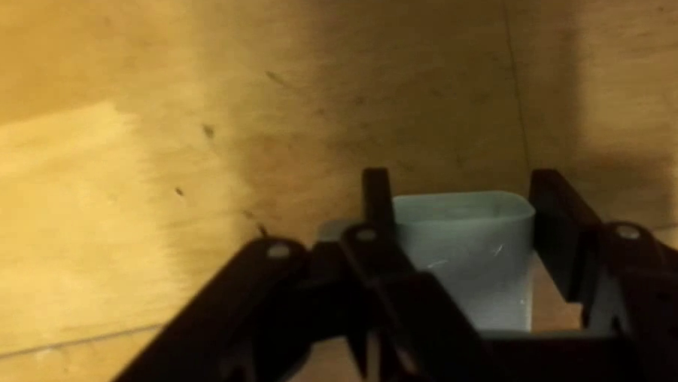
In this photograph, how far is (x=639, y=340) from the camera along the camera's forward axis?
8.2 centimetres

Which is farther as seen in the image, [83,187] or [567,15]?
[83,187]

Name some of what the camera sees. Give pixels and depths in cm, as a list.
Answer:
- small white block (466,268): 15.5 cm

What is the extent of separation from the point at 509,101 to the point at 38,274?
16.8cm

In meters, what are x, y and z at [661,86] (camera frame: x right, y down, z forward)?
(0.101, -0.033, 0.166)

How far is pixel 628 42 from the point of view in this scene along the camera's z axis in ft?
0.538

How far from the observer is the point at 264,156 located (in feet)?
0.592

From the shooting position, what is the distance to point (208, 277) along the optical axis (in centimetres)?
19.2

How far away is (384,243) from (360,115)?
0.063m

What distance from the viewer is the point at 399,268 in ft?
0.352

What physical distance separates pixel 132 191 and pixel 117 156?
12 millimetres

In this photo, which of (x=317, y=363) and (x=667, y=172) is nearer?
(x=667, y=172)

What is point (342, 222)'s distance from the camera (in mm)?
175

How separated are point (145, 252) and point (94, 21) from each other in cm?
7.5

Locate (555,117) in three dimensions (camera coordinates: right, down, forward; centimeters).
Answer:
(6.9, -2.3, 17.1)

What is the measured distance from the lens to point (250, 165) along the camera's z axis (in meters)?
0.182

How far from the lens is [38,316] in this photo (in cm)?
20.1

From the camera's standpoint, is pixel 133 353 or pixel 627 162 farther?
pixel 133 353
